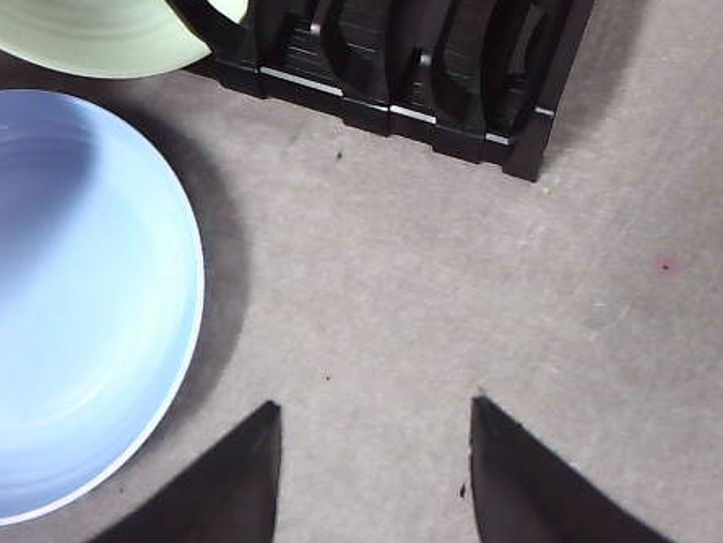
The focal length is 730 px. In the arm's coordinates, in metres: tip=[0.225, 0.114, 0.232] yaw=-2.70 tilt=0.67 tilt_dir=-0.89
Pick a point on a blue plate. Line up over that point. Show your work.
Blue plate: at (21, 249)
Where the gripper would land: (458, 444)
Error right in the image ≈ -0.210 m
Error up in the image ≈ 0.092 m
Image right, in the arm's axes = (cos(yaw), sin(yaw)) = (cos(-2.70), sin(-2.70)) = (-0.904, -0.427)
Image up, in the arm's axes = (-sin(yaw), cos(yaw)) = (0.427, -0.904)
Move = error right × image right + error up × image up = -0.210 × (-0.904, -0.427) + 0.092 × (0.427, -0.904) = (0.229, 0.007) m
Goal = tip + move = (0.225, 0.114) + (0.229, 0.007) = (0.454, 0.121) m
Distance to move = √(0.229² + 0.007²) = 0.229 m
Already lined up (within 0.02 m)? 0.229 ≥ 0.02, so no
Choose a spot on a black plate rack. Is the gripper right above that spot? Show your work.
Black plate rack: at (411, 15)
Where the gripper would land: (458, 444)
Error right in the image ≈ -0.016 m
Error up in the image ≈ 0.200 m
Image right, in the arm's axes = (cos(yaw), sin(yaw)) = (cos(-2.70), sin(-2.70)) = (-0.904, -0.427)
Image up, in the arm's axes = (-sin(yaw), cos(yaw)) = (0.427, -0.904)
Move = error right × image right + error up × image up = -0.016 × (-0.904, -0.427) + 0.200 × (0.427, -0.904) = (0.100, -0.174) m
Goal = tip + move = (0.225, 0.114) + (0.100, -0.174) = (0.325, -0.060) m
Distance to move = √(0.100² + (-0.174)²) = 0.201 m
Lined up (within 0.02 m)? 0.201 ≥ 0.02, so no
